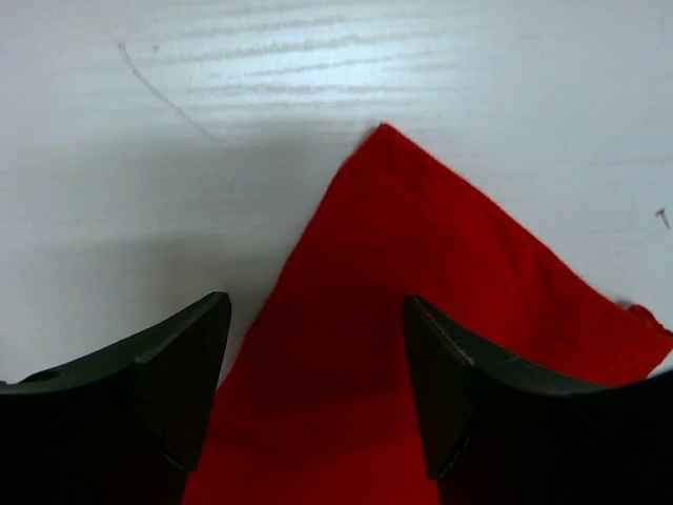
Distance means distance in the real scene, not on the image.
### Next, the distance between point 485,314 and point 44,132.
Best guess: 6.8 inches.

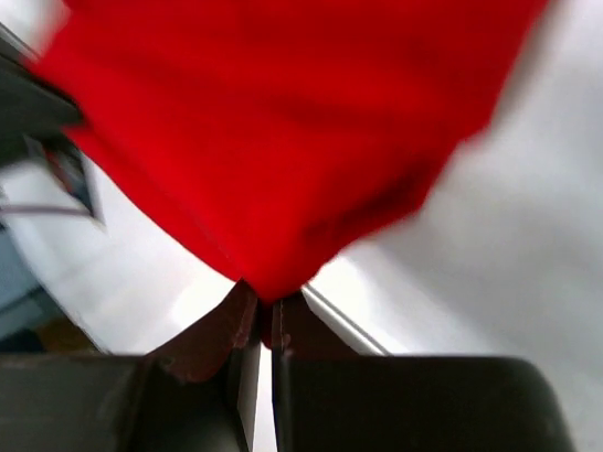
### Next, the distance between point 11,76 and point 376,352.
Best guess: 9.9 inches.

